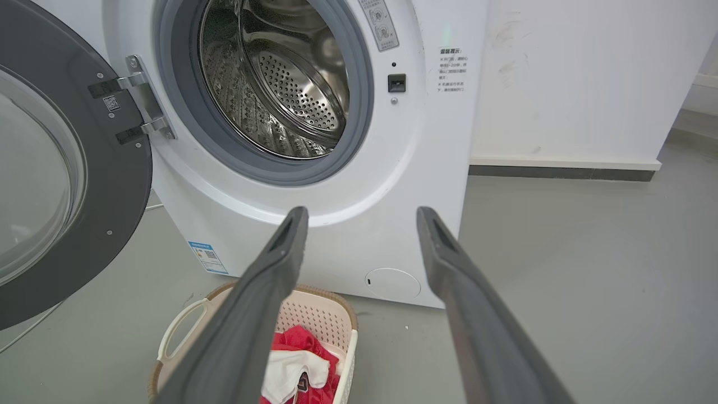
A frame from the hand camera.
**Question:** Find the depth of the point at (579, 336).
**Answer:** 21.1 in

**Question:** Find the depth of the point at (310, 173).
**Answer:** 18.6 in

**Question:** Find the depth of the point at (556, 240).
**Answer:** 29.0 in

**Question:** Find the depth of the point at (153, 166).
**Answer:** 21.1 in

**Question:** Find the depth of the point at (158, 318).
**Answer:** 26.7 in

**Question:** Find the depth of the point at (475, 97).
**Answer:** 12.6 in

